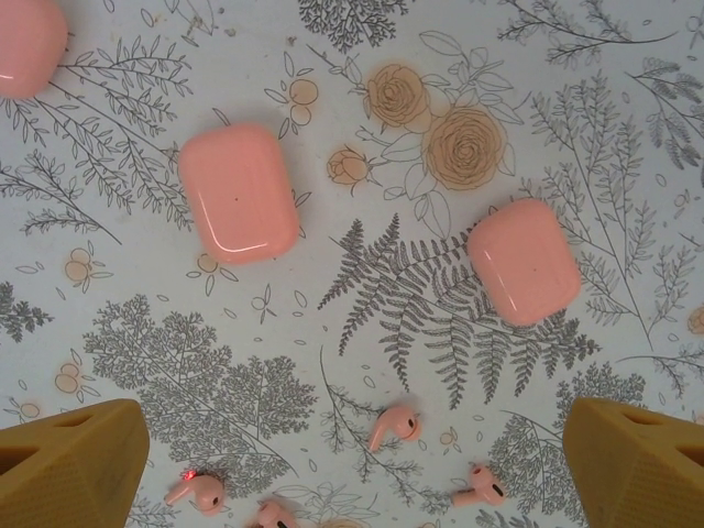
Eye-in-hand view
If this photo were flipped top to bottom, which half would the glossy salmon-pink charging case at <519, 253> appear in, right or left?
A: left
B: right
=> B: right
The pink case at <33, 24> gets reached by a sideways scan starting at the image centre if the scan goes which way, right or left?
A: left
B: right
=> A: left
